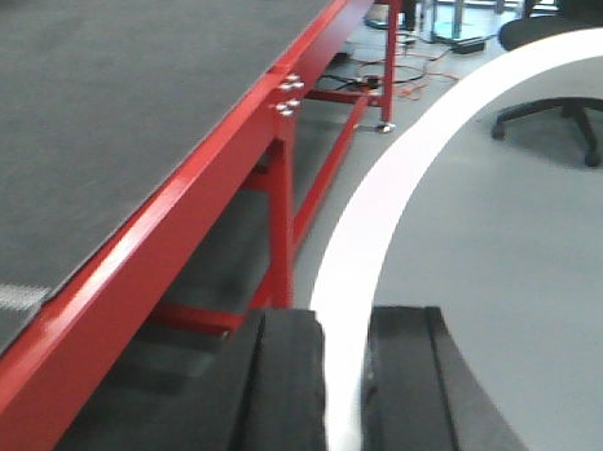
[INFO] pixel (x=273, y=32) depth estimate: 1.20 meters.
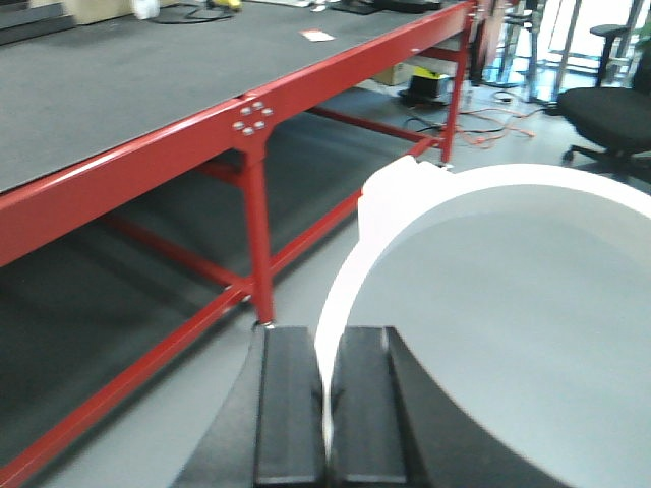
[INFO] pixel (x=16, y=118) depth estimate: 0.93 meters.
